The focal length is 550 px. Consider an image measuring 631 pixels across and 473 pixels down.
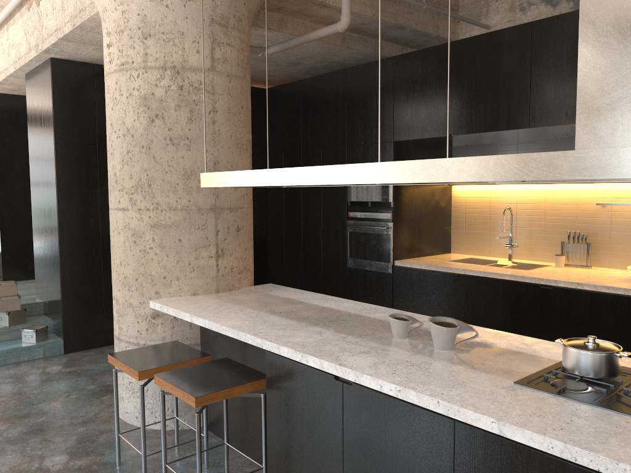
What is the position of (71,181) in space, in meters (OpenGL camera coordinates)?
(-2.52, 0.57, -5.63)

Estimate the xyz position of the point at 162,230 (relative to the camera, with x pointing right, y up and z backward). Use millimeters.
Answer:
(-1044, 40, -3740)

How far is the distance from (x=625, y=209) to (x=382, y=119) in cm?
241

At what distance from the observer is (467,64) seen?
485cm

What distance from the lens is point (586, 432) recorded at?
162cm

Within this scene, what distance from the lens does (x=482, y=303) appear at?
488cm

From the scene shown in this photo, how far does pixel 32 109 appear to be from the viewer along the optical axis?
604 centimetres

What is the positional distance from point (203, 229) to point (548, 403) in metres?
2.58

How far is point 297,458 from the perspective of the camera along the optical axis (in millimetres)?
2512

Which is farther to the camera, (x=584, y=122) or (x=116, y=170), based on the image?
(x=116, y=170)

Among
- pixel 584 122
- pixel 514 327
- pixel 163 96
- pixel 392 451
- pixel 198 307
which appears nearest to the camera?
pixel 584 122

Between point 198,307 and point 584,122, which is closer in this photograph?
point 584,122

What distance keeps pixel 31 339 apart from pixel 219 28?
12.4 ft

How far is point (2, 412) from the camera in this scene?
418 cm

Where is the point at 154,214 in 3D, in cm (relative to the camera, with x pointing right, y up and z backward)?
(-110, 15, -373)

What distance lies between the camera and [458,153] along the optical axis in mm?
6156

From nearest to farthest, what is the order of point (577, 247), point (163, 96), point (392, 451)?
point (392, 451) < point (163, 96) < point (577, 247)

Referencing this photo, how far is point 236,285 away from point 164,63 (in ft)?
5.31

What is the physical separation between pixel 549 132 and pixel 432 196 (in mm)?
1514

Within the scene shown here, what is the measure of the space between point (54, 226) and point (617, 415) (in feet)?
17.8

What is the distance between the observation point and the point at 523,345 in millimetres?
2530

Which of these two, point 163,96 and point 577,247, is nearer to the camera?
point 163,96

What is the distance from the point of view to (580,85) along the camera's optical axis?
68.6 inches
